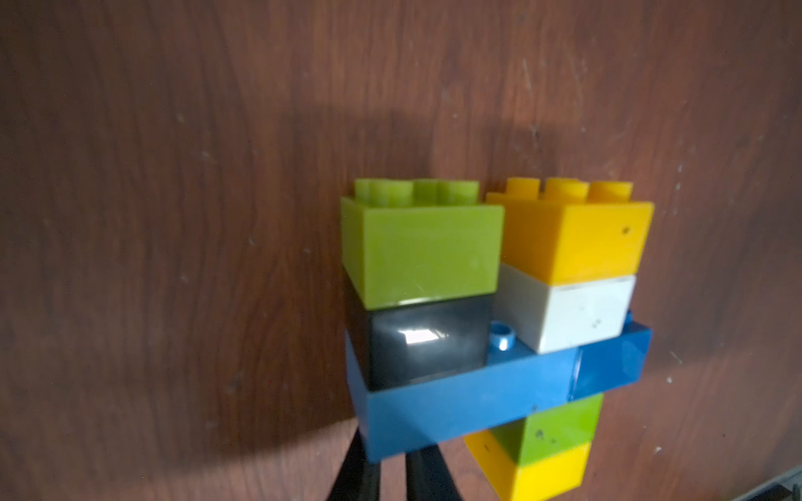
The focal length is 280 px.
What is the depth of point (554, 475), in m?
0.089
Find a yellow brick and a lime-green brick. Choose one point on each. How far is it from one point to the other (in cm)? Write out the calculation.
Yellow brick: at (577, 230), depth ~ 7.0 cm
Lime-green brick: at (541, 435), depth ~ 8.3 cm
Gap in the image plane ~ 5.6 cm
Depth gap = 8.3 - 7.0 = 1.3 cm
Distance = sqrt(gap in the image plane**2 + depth gap**2) = sqrt(5.6**2 + 1.3**2) = 5.7 cm
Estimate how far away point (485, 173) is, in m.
0.091
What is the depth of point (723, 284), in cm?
15.1
